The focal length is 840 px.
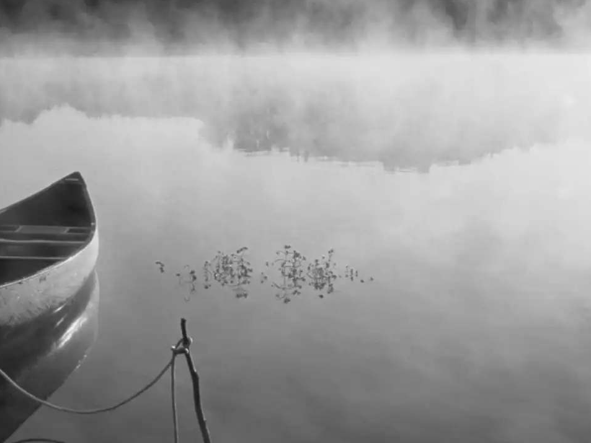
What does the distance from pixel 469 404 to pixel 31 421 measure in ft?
22.0

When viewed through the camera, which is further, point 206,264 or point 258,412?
point 206,264

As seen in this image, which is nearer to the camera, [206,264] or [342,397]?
[342,397]

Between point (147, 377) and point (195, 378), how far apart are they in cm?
333

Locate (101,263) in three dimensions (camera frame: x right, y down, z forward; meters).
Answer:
(-4.96, 1.06, 21.76)

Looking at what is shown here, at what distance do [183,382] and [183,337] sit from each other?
9.73ft

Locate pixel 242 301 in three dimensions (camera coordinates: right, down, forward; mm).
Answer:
(-1157, 1772, 18640)

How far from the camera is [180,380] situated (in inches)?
557

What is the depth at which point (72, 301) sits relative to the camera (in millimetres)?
17748

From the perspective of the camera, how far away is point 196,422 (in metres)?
12.7

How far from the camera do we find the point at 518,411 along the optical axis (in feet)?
42.1

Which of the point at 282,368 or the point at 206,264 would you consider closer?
the point at 282,368

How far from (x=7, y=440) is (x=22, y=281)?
298 cm

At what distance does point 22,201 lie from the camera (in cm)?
2024

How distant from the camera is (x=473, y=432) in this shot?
39.8 ft

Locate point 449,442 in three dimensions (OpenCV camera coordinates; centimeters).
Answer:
(220, 314, 1180)

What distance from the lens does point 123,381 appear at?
14.3 m

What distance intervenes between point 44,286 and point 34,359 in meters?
1.35

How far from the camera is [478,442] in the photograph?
38.7ft

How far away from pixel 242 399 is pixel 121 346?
11.7ft

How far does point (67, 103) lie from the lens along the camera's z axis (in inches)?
2518
